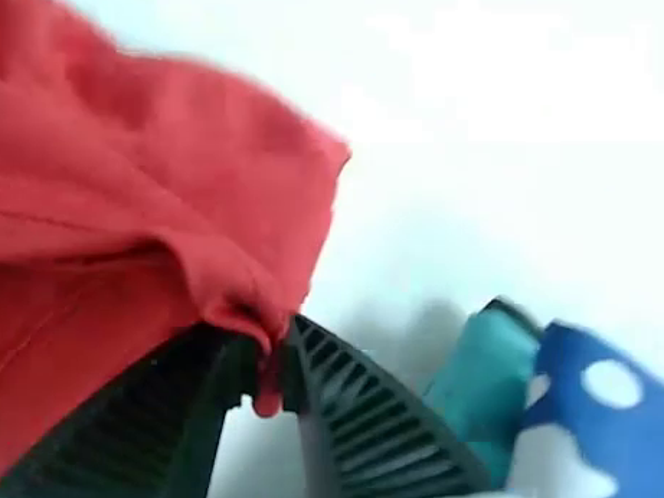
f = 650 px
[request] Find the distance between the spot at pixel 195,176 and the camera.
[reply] 154 mm
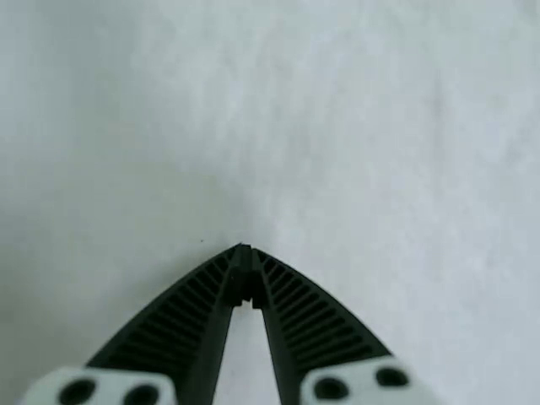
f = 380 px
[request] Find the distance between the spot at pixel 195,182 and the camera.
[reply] 133 mm
